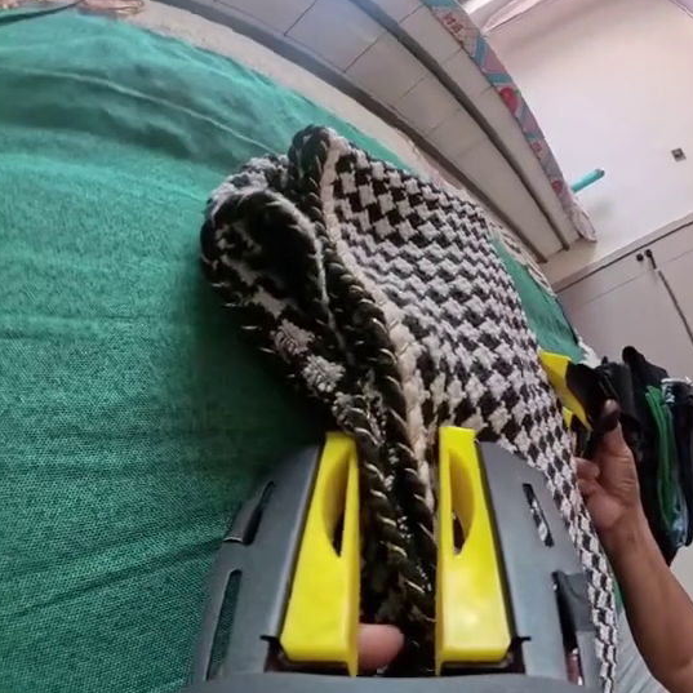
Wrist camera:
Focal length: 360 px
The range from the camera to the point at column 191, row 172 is 0.25 m.
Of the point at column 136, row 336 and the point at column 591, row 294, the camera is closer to the point at column 136, row 336.
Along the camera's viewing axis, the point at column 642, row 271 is 2.22 m out.
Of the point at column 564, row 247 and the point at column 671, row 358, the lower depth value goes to the point at column 671, row 358.
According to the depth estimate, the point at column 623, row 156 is 2.30 m from the camera.
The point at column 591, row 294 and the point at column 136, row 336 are 3.10 m apart.
